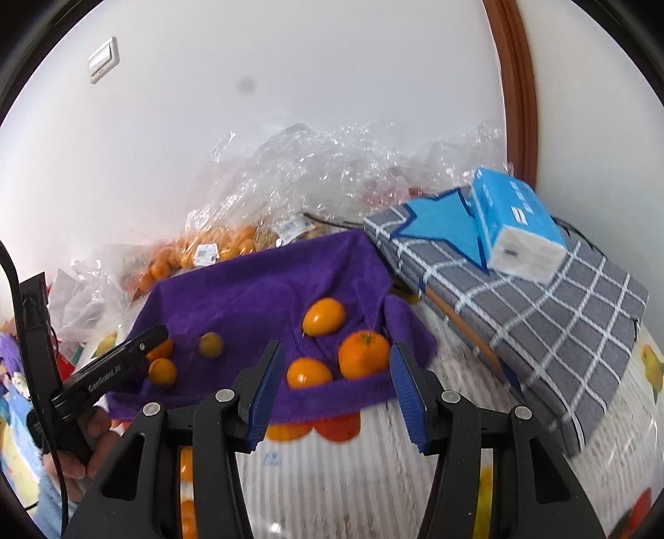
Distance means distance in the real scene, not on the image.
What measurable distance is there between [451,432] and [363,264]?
23.4 centimetres

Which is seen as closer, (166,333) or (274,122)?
(166,333)

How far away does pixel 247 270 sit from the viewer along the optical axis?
33.0cm

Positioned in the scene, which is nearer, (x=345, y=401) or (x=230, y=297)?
(x=345, y=401)

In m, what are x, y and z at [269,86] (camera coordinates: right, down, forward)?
(-0.113, -0.331, 0.326)

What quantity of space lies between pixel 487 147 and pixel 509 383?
0.457 metres

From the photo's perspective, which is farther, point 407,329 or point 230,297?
point 230,297

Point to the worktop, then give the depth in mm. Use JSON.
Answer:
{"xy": [374, 468], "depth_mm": 146}

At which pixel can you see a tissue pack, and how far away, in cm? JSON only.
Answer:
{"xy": [515, 224], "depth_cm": 19.1}

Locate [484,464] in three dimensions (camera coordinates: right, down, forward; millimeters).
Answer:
(104, 129, 123)

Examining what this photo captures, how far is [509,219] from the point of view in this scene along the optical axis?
7.71 inches

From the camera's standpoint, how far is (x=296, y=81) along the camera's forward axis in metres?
0.327

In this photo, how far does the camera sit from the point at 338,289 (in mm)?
280

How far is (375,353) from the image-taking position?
180 mm

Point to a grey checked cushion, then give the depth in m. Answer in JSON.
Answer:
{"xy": [540, 307], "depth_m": 0.188}

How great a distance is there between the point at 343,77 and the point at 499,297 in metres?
0.408

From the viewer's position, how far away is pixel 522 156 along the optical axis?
38.9cm

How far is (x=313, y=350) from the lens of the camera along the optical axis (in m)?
0.227

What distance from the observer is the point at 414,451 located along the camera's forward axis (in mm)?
148

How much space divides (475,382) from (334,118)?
43.3 cm
